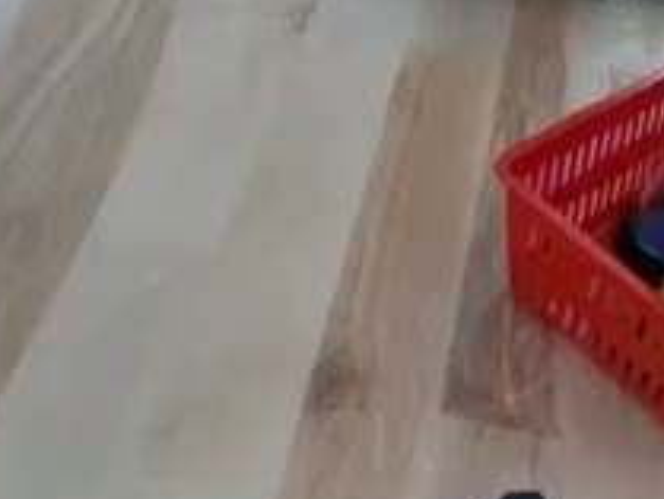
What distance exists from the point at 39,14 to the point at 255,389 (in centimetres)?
20.7

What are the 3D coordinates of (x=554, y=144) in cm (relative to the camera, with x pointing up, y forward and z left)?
(3.5, 34.8, -7.5)

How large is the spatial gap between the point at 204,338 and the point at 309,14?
0.619 ft

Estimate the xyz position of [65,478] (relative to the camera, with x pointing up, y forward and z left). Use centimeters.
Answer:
(-6.7, 31.1, 7.6)

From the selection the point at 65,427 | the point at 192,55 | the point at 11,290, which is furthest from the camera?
the point at 192,55

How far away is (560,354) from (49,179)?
0.19 m

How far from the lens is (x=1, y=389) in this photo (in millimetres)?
330

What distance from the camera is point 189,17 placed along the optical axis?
0.47 meters

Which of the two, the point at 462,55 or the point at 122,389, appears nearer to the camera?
the point at 122,389

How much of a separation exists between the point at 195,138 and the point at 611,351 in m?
0.18

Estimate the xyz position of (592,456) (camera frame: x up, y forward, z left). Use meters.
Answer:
(-0.068, 0.328, -0.085)

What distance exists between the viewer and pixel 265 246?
381 millimetres

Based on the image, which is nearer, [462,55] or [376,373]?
[376,373]

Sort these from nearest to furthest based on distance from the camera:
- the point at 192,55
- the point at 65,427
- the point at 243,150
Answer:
1. the point at 65,427
2. the point at 243,150
3. the point at 192,55

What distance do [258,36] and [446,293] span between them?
157 mm

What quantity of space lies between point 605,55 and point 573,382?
0.651ft

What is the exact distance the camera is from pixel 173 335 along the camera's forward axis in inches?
13.77

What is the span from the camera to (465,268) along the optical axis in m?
0.38

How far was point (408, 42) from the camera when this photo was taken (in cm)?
47.4

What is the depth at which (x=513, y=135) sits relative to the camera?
1.433ft

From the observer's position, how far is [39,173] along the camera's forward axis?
0.40 metres

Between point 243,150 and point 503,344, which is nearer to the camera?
point 503,344

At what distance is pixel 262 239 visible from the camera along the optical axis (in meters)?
0.38
